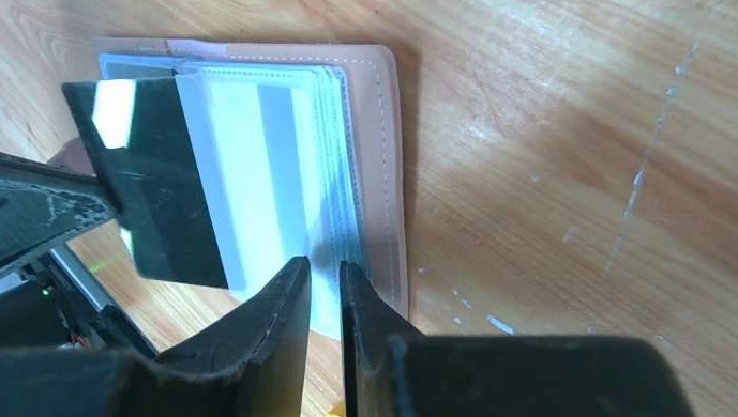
Between the spot at (189, 231) and the spot at (426, 55), which is at greater depth?
the spot at (189, 231)
I'd like the distance from the camera to the spot at (556, 281). Answer in meters.
roughly 0.114 meters
Estimate depth: the spot at (256, 156). Answer in meters.
roughly 0.143 meters
I want to know how far the spot at (216, 207) is from the camera. Answer in meters.
roughly 0.162 meters
Which is the more faraway one, the spot at (331, 313) or the spot at (651, 28)?
the spot at (331, 313)
how far is the spot at (651, 28) from the spot at (189, 231) in real life
Answer in meters.
roughly 0.154 meters
